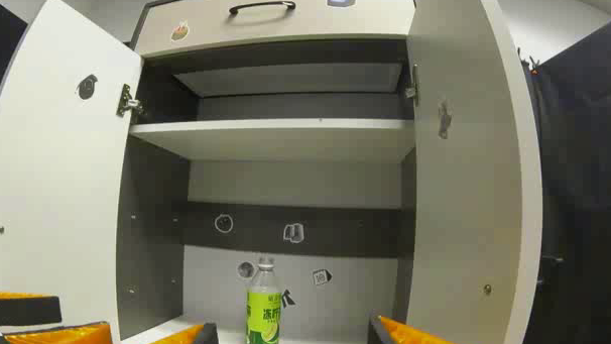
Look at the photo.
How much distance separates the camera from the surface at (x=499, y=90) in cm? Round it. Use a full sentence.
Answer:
The camera sees the surface at (x=499, y=90) at a depth of 18 centimetres.
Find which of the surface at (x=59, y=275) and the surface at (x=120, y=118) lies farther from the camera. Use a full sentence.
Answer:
Between the surface at (x=120, y=118) and the surface at (x=59, y=275), the one that lies farther from the camera is the surface at (x=120, y=118).
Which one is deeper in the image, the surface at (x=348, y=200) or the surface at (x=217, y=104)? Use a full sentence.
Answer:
From the camera's viewpoint, the farther of the surface at (x=217, y=104) and the surface at (x=348, y=200) is the surface at (x=217, y=104).
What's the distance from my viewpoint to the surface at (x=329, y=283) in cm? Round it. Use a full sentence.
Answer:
Along the camera's viewing axis, the surface at (x=329, y=283) is 62 centimetres out.
